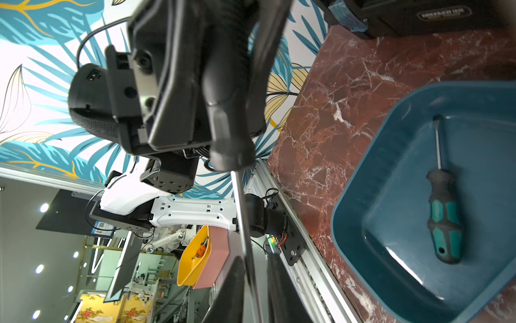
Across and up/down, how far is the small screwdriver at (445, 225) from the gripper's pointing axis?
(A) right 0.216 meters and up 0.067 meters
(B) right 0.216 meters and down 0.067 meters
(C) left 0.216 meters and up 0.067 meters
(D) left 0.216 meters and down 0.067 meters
(B) right 0.216 meters and down 0.067 meters
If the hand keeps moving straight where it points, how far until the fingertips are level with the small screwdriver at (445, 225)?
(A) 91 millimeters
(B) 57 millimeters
(A) 91 millimeters
